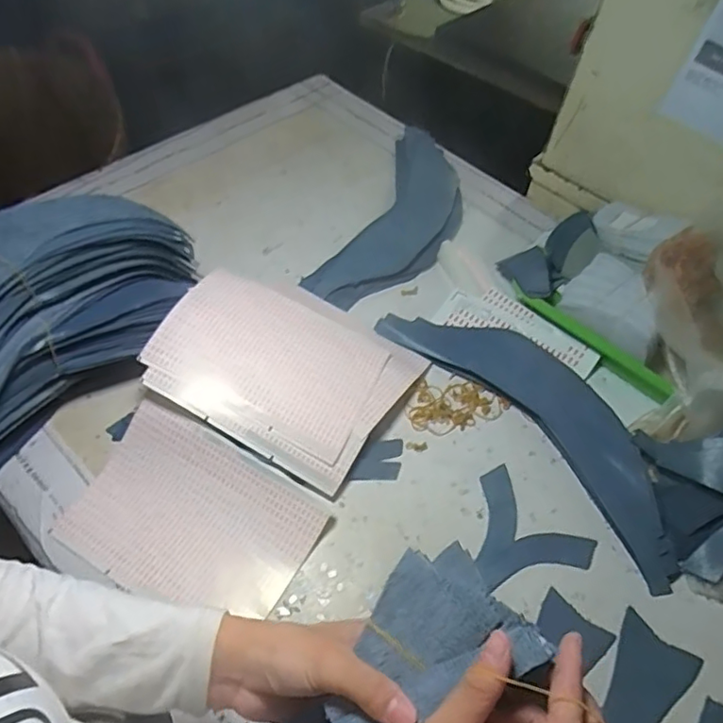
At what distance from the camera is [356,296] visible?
0.690m

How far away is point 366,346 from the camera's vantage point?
60.9cm

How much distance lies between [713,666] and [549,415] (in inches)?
9.88

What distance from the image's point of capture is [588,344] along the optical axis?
64.3cm

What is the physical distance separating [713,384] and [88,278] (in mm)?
566

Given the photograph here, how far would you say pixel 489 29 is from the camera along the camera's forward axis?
3.217ft

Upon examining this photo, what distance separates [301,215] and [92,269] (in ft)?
1.020

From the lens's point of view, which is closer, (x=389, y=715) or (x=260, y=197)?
(x=389, y=715)

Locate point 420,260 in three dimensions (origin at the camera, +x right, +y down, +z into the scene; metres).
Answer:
(0.073, -0.124, 0.721)

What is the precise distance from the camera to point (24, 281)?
1.595 feet

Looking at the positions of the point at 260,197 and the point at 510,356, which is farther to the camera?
the point at 260,197

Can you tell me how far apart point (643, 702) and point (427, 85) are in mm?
984

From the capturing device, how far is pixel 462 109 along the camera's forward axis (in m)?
1.088

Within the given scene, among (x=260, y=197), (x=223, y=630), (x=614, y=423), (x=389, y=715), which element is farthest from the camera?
(x=260, y=197)

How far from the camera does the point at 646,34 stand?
24.03 inches

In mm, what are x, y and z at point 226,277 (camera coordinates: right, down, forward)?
(-138, -86, 600)

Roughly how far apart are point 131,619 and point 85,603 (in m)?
0.030

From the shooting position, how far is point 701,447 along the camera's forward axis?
0.534 m

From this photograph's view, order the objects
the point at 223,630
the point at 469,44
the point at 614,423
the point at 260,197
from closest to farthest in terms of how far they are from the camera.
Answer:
the point at 223,630 < the point at 614,423 < the point at 260,197 < the point at 469,44

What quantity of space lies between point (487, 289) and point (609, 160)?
0.221m

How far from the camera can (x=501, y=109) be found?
106.7 cm

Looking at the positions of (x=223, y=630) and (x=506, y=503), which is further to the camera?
(x=506, y=503)

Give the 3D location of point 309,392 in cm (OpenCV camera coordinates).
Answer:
(-5.0, 2.9, 55.5)
